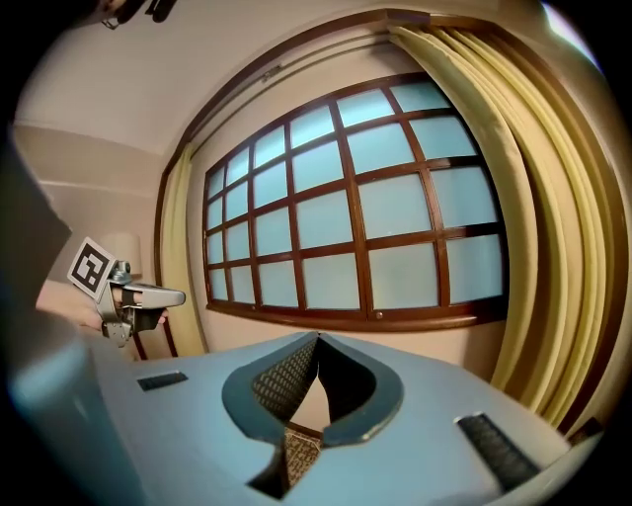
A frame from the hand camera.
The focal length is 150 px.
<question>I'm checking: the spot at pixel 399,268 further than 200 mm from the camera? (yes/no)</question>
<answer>Yes.</answer>
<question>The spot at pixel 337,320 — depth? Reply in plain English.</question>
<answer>The camera's distance to the spot at pixel 337,320 comes out to 565 mm.</answer>
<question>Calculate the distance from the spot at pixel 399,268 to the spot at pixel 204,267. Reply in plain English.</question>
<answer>The distance of the spot at pixel 399,268 from the spot at pixel 204,267 is about 1281 mm.</answer>
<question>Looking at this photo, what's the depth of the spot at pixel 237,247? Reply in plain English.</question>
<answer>Looking through the camera, the spot at pixel 237,247 is about 833 mm away.</answer>
